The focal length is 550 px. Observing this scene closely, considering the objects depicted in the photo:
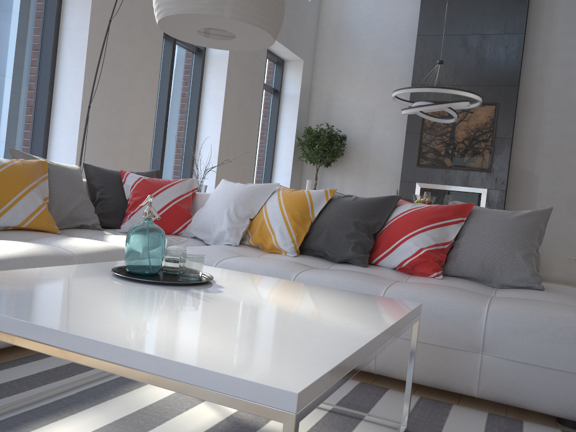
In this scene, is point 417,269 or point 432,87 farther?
point 432,87

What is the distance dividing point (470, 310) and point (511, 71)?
21.5 ft

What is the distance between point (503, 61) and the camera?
7.78 meters

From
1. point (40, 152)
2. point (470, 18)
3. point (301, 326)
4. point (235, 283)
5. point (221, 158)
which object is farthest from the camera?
point (470, 18)

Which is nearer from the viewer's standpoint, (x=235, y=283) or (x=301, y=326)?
(x=301, y=326)

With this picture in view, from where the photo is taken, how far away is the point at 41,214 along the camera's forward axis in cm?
286

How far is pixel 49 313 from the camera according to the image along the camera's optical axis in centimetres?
118

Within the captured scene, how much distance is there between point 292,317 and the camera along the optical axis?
4.63ft

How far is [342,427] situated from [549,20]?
25.6 ft

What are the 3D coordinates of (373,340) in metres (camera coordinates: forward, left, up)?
(1.27, -0.20, -0.29)

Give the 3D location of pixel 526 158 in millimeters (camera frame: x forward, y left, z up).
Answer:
(7941, -3443, 828)

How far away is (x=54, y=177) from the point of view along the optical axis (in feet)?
10.3

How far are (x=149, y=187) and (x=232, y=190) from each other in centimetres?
57

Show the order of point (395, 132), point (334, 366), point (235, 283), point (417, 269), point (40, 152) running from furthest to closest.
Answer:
1. point (395, 132)
2. point (40, 152)
3. point (417, 269)
4. point (235, 283)
5. point (334, 366)

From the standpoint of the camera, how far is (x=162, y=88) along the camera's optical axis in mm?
6345

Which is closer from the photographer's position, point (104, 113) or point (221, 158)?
point (104, 113)

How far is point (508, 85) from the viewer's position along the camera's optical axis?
25.4ft

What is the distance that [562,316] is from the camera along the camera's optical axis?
81.9 inches

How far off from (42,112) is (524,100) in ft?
21.1

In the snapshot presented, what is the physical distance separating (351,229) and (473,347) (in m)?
1.02

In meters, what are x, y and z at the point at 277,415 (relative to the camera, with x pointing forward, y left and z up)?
(0.87, 0.02, -0.32)

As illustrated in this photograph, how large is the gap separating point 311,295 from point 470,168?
6.73 m

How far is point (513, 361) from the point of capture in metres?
2.08
